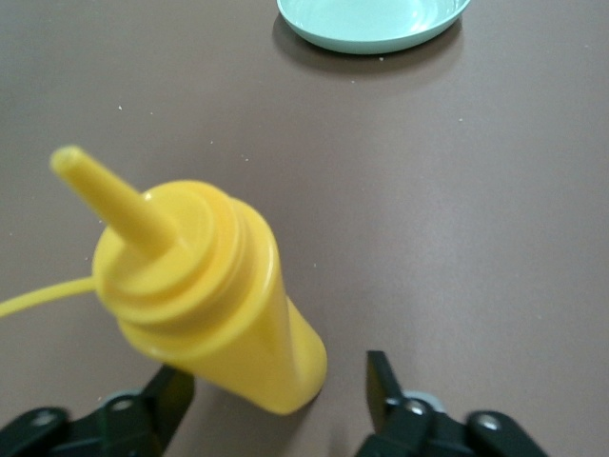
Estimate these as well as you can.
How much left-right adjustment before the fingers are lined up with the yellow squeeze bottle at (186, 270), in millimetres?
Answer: 16 mm to the left
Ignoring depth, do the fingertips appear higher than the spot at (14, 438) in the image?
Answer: yes
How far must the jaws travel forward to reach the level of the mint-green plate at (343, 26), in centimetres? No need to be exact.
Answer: 24 cm
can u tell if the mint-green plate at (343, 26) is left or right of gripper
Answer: right
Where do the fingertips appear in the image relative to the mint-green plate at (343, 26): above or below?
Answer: below
